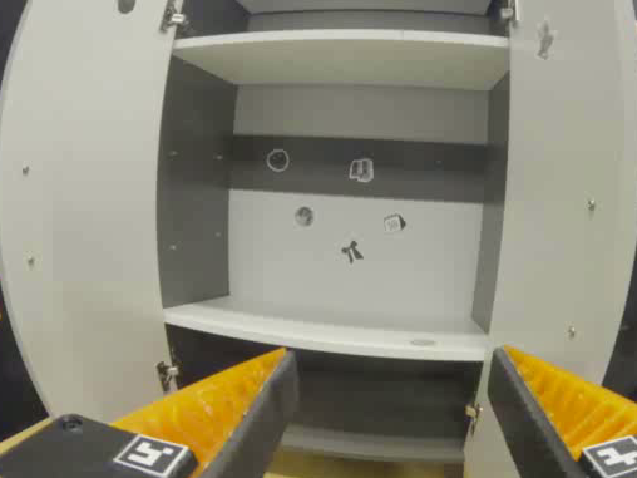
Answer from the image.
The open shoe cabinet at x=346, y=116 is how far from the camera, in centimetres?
74.1 centimetres
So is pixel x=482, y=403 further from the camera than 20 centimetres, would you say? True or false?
True
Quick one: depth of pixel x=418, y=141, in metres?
0.717 metres
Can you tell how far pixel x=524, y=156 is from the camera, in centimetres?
37.2 centimetres
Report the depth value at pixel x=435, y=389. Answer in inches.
27.4 inches
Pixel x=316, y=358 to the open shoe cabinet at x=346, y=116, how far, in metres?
0.580 metres
